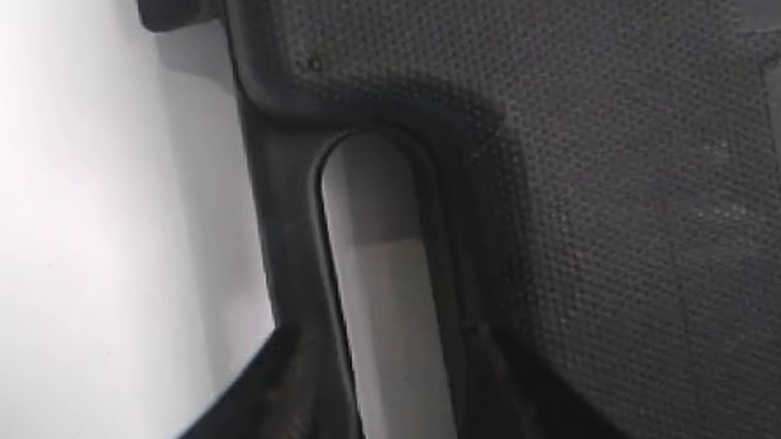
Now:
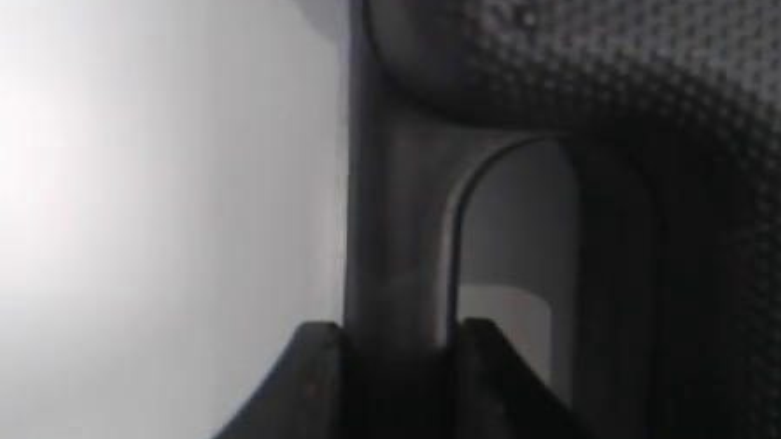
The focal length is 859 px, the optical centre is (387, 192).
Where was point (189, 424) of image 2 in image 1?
out of view
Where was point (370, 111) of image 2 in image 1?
moved
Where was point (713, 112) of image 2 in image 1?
moved
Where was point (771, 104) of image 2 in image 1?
moved
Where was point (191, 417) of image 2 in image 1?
out of view
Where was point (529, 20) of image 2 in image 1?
moved
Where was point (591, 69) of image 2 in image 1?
moved
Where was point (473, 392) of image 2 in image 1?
on the gripper
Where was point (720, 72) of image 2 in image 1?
moved
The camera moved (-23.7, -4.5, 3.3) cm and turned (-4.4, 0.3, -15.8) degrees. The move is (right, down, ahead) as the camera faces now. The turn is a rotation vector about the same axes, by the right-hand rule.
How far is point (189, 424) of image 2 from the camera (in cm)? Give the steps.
Match in image 1: out of view, so can't triangulate
Depth by eye ≈ 15.3 cm
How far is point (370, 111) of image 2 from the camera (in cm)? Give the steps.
Match in image 1: it moved, so can't triangulate
Depth by eye ≈ 11.0 cm
